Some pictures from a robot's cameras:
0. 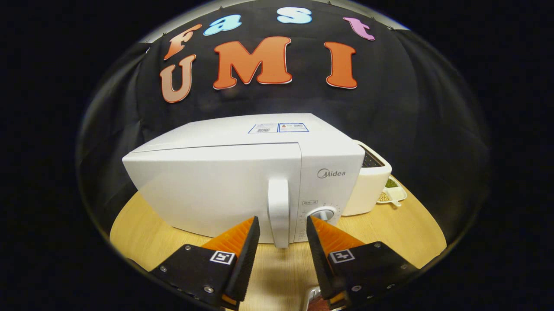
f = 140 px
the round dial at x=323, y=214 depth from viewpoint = 174 mm
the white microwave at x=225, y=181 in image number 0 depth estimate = 148 mm
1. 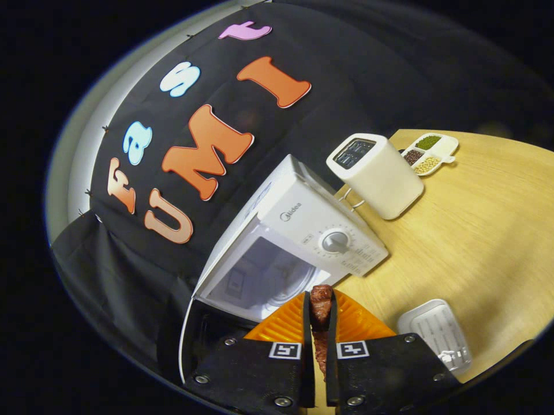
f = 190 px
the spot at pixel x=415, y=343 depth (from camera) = 42 mm
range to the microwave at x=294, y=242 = 261 mm
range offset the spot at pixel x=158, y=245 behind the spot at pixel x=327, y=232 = 660 mm
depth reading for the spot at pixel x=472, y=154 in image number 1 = 216 mm
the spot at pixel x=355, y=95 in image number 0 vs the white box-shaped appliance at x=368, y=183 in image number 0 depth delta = 269 mm
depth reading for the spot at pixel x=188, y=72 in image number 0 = 441 mm
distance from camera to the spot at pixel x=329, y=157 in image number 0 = 137 mm
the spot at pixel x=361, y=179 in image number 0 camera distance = 237 mm
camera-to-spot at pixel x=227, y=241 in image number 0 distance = 90 mm
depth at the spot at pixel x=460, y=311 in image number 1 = 111 mm
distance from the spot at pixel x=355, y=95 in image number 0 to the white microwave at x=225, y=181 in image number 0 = 653 mm
